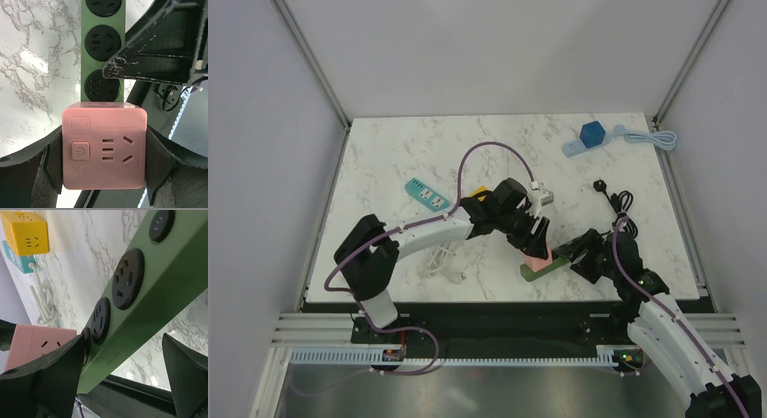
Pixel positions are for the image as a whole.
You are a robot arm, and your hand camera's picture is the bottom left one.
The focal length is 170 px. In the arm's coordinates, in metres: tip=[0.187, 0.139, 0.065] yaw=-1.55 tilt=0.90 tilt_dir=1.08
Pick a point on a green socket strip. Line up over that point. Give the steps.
Green socket strip: pixel (183, 275)
Spot straight below the gripper: (123, 338)
Gap right in the image: about 0.053 m
Gap up in the image: about 0.067 m
Image right, in the arm's axes = (cos(yaw), sin(yaw)) = (cos(-1.55), sin(-1.55)) = (0.021, -1.000)
Image up, in the arm's axes = (-sin(yaw), cos(yaw)) = (1.000, 0.021)
Move = gap right * image right + gap up * image up = 0.053 * (0.021, -1.000) + 0.067 * (1.000, 0.021) = (0.068, -0.052) m
Goal = tip + move = (0.187, 0.139) + (0.068, -0.052) = (0.255, 0.087) m
Length of the move = sqrt(0.068^2 + (-0.052)^2) = 0.086 m
Already lined up (within 0.02 m)? 0.086 >= 0.02, so no
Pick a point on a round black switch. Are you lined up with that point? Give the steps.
Round black switch: pixel (160, 225)
Spot straight below the gripper: (123, 338)
Gap right in the image: about 0.039 m
Gap up in the image: about 0.088 m
Image right, in the arm's axes = (cos(yaw), sin(yaw)) = (cos(-1.55), sin(-1.55)) = (0.021, -1.000)
Image up, in the arm's axes = (-sin(yaw), cos(yaw)) = (1.000, 0.021)
Move = gap right * image right + gap up * image up = 0.039 * (0.021, -1.000) + 0.088 * (1.000, 0.021) = (0.089, -0.037) m
Goal = tip + move = (0.187, 0.139) + (0.089, -0.037) = (0.276, 0.102) m
Length of the move = sqrt(0.089^2 + (-0.037)^2) = 0.096 m
Lined up (within 0.02 m)? 0.096 >= 0.02, so no
